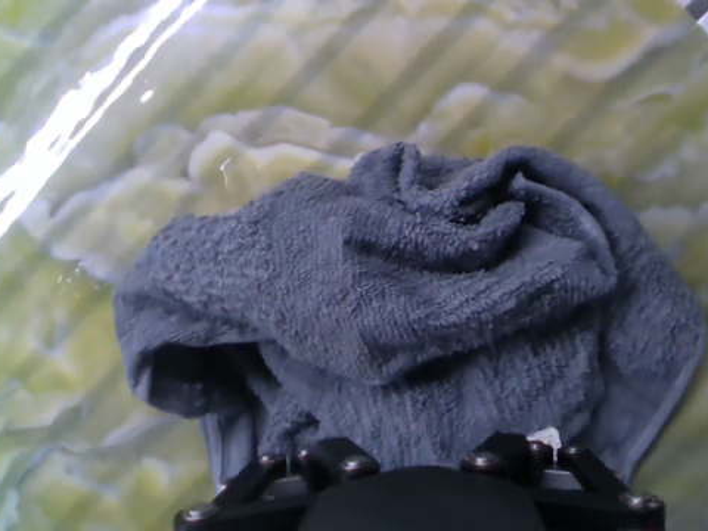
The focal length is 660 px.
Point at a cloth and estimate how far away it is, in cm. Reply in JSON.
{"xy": [429, 303], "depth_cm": 26.7}
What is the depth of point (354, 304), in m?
0.262
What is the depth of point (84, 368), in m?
0.384
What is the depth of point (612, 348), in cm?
32.8
